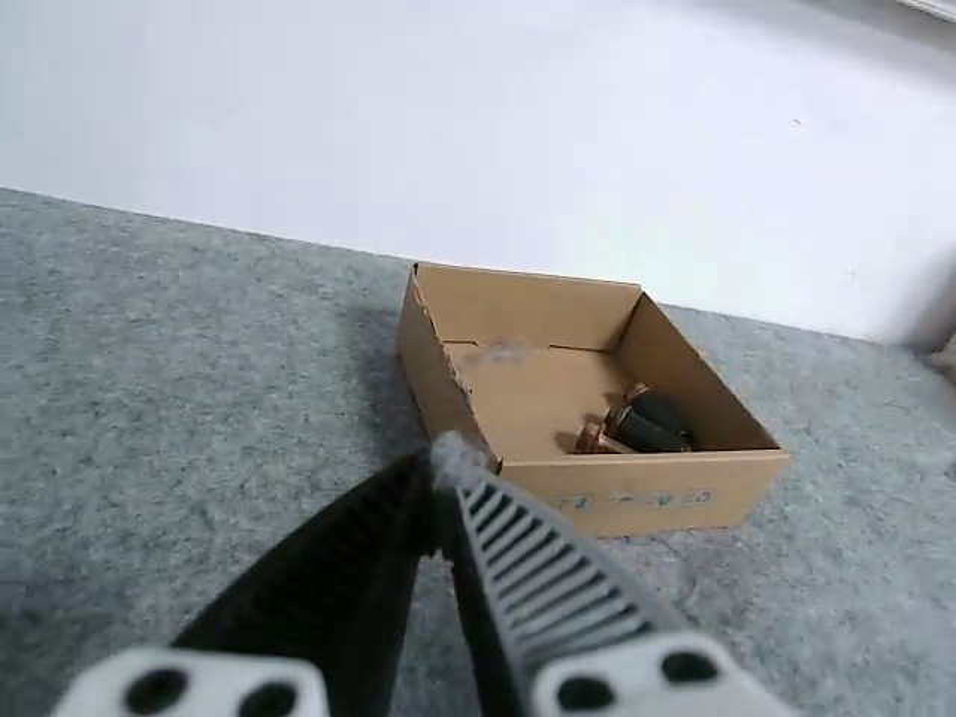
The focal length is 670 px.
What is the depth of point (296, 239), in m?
0.46
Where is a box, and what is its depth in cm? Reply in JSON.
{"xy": [508, 381], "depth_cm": 38.0}
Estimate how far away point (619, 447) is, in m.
0.34
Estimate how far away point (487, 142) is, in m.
0.45
